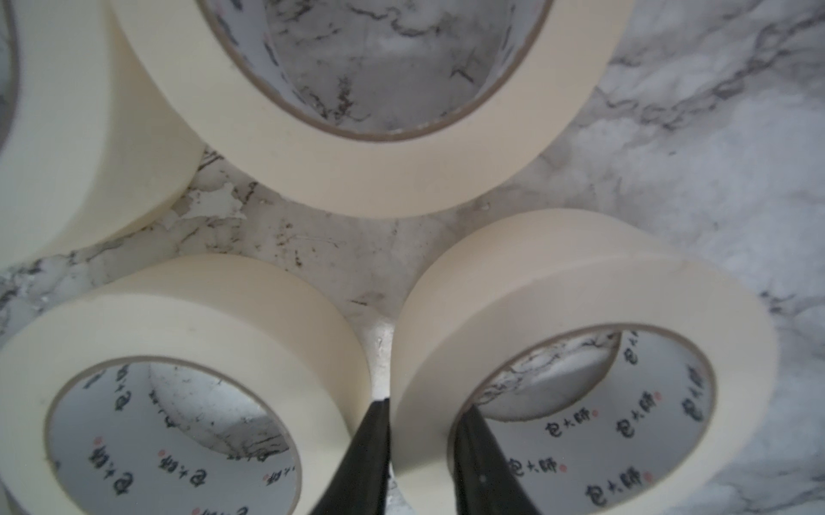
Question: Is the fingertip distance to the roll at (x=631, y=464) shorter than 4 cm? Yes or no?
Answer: No

